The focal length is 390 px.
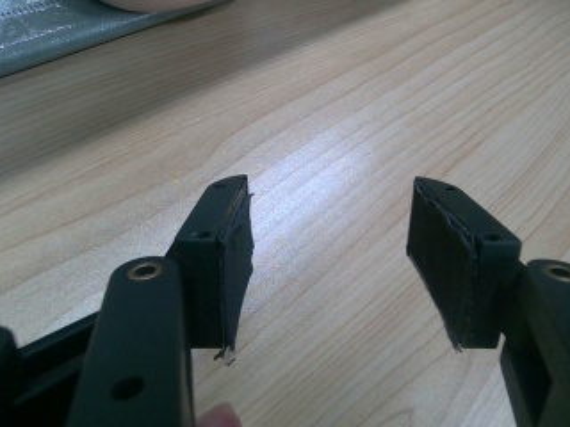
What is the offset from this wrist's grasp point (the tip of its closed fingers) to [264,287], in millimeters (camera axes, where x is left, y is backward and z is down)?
(18, -37, 32)

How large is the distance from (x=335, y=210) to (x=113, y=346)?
11.8cm

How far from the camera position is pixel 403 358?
0.142m

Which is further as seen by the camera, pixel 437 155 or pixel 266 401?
pixel 437 155

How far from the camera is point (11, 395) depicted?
60mm

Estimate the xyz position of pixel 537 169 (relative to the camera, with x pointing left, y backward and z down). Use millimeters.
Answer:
(-136, -200, -24)

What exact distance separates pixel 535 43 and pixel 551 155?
98mm

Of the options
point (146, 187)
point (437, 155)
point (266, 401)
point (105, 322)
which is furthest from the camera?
point (437, 155)

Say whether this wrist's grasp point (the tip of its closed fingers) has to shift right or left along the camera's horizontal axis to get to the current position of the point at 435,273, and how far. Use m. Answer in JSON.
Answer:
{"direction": "right", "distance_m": 0.026}

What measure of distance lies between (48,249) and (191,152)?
0.207 feet

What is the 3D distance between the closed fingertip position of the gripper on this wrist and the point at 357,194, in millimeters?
67

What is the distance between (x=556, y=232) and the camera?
0.184 m

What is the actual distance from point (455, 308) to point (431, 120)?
5.66 inches

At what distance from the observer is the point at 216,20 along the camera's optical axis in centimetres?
20.1

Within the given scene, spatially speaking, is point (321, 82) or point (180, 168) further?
point (321, 82)

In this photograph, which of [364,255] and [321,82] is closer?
[364,255]

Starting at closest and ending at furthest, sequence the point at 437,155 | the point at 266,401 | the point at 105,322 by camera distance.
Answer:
the point at 105,322, the point at 266,401, the point at 437,155

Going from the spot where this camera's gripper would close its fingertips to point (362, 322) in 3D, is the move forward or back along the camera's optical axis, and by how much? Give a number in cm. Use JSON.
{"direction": "forward", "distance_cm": 3.8}

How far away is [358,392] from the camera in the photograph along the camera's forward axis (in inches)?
5.27

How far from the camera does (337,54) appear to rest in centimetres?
20.9

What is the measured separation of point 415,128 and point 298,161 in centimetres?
6.8

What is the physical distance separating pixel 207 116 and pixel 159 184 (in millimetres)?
39

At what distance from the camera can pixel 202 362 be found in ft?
0.424

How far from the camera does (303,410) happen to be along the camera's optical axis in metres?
0.128

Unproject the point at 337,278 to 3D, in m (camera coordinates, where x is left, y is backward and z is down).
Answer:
(-0.021, -0.151, 0.026)

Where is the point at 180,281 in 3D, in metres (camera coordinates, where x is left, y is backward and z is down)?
(0.020, -0.076, 0.013)

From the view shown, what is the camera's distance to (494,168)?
194mm
